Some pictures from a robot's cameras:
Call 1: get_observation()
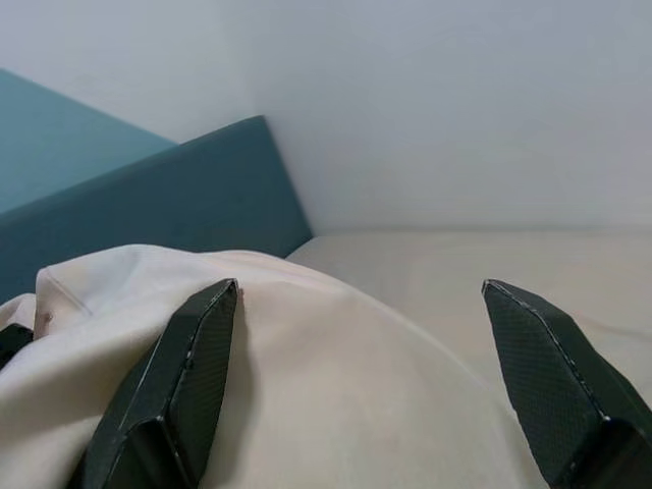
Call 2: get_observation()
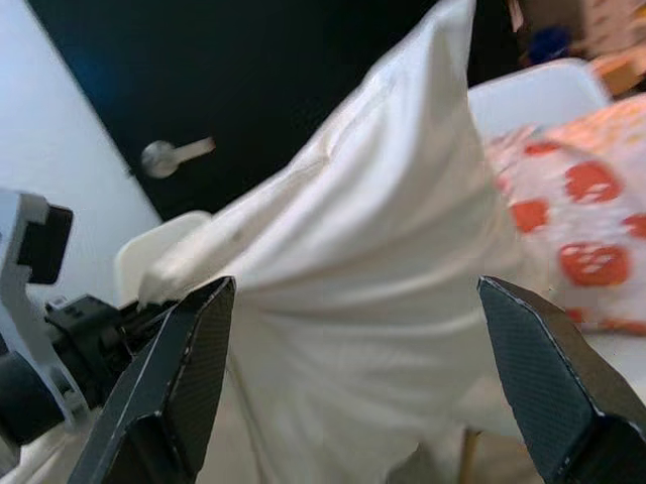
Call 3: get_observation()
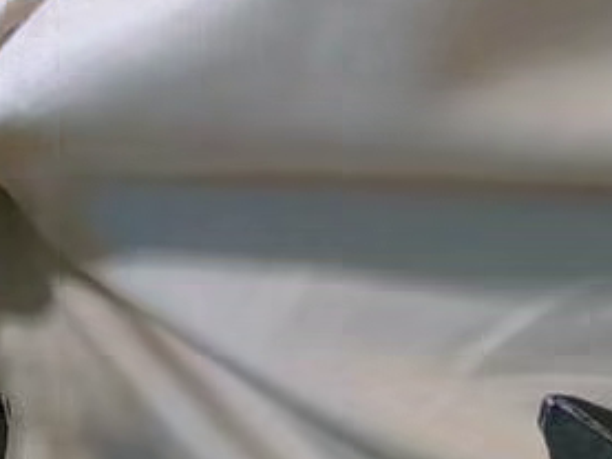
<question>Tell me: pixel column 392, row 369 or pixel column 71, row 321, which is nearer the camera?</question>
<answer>Closer: pixel column 392, row 369</answer>
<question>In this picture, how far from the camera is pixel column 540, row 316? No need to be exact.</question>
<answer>The depth is 6 inches.</answer>
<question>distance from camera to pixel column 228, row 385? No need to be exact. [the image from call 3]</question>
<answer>Around 7 inches.</answer>
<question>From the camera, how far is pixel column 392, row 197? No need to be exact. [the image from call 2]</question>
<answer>Pixel column 392, row 197 sits about 8 inches away.</answer>
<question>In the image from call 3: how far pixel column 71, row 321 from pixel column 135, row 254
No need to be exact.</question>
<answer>That's roughly 1 inch.</answer>
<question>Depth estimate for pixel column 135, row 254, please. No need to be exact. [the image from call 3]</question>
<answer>Estimated at 7 inches.</answer>
